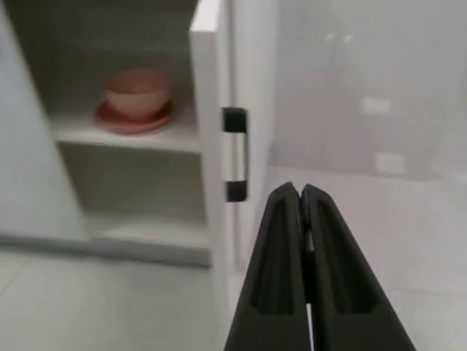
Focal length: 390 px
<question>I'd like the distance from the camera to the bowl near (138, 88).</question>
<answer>About 82 cm</answer>
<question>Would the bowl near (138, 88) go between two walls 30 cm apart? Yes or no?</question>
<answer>Yes</answer>
